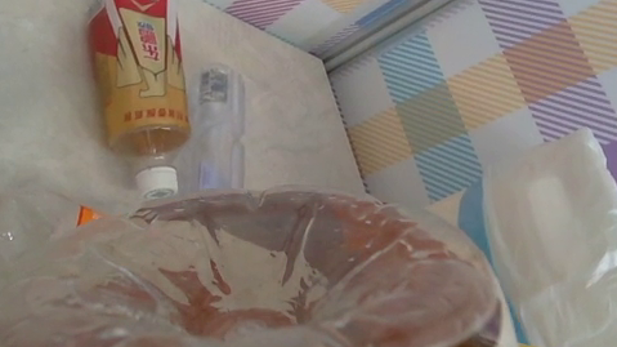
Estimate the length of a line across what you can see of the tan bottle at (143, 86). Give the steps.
Physical size ≈ 6.7 cm
Opposite edges: (99, 92), (185, 82)
Size in pixels = √((185 − 99)² + (92 − 82)²) = 87 px
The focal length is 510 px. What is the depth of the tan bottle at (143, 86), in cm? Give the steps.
Distance = focal length × physical size / size in pixels = 510 × 6.7 / 87 = 39.3 cm
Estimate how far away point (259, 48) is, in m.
0.69
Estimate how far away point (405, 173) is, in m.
0.79
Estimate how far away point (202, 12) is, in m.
0.61
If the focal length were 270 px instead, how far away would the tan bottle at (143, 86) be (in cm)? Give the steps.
Distance = focal length × physical size / size in pixels = 270 × 6.7 / 87 = 20.8 cm
